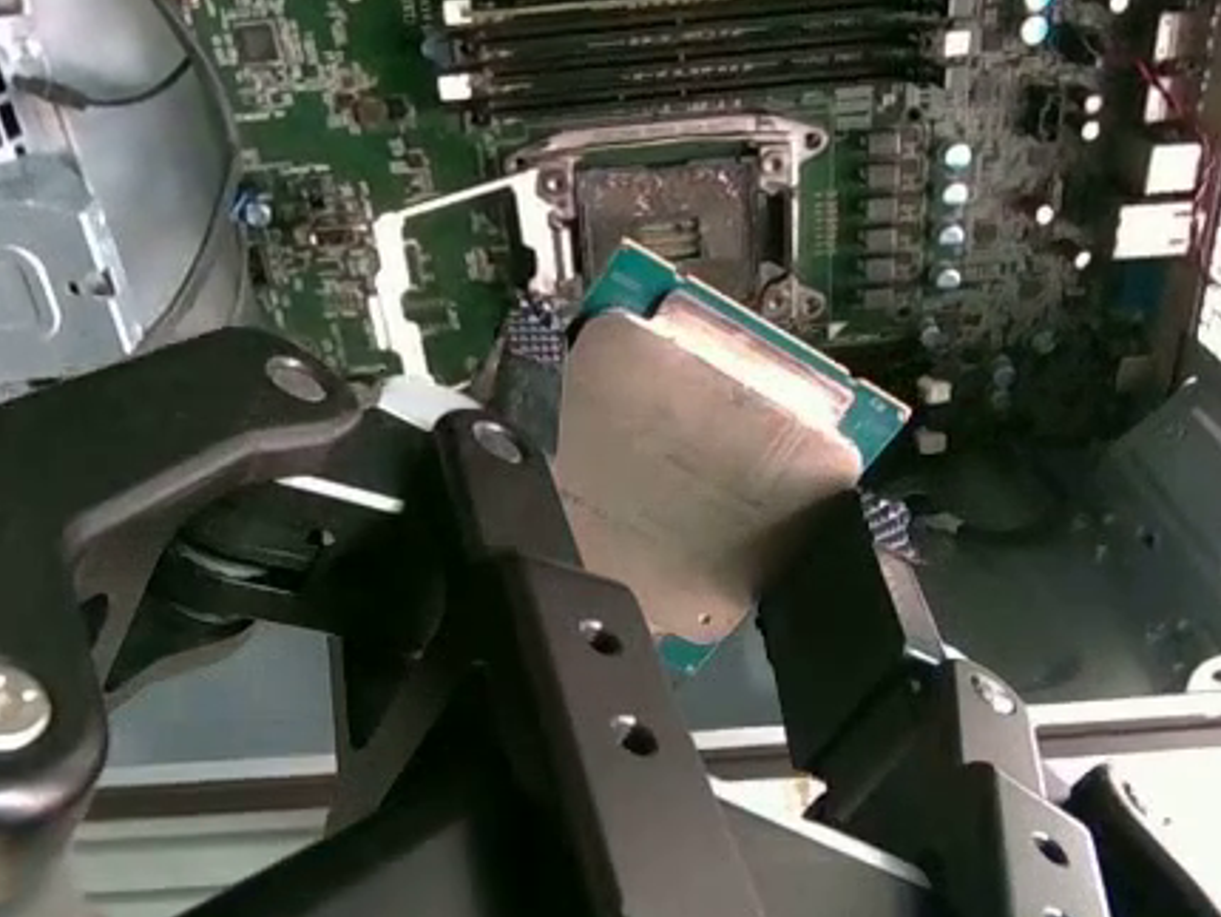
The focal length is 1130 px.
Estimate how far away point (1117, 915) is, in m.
0.11
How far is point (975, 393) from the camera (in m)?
0.40
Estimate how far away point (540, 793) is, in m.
0.07
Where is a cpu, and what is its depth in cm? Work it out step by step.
Pixel: (708, 475)
Endpoints: (568, 338), (794, 540)
Size in pixels = √((794 − 568)² + (540 − 338)²) = 303 px
Real size ≈ 3.8 cm
Distance = focal length × real size ÷ size in pixels = 1130 × 3.8 ÷ 303 = 14.2 cm
